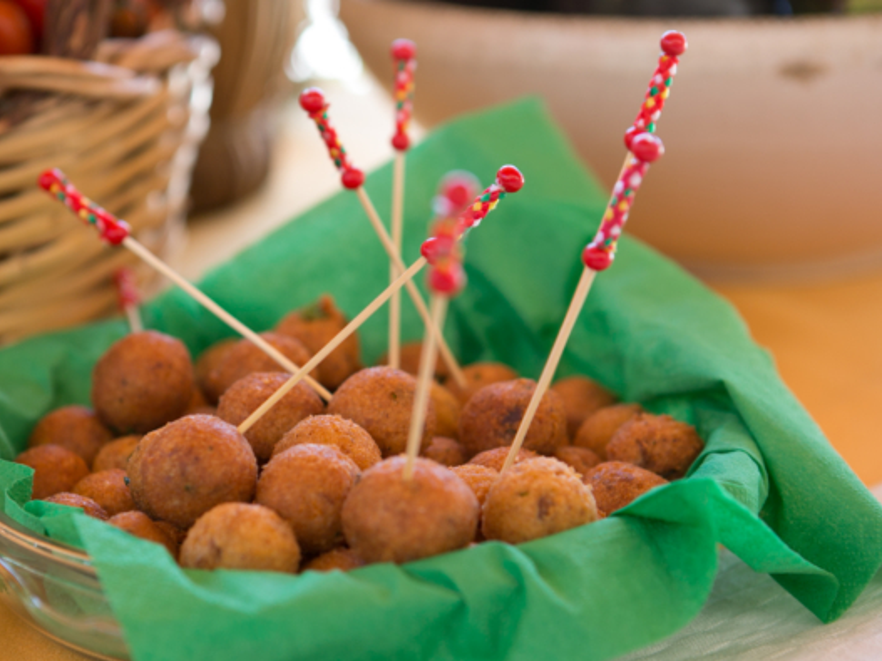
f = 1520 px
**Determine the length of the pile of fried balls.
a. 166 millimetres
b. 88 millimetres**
a

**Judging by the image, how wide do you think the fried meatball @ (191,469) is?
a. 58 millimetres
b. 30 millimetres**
b

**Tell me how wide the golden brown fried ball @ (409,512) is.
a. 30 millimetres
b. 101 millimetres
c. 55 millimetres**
a

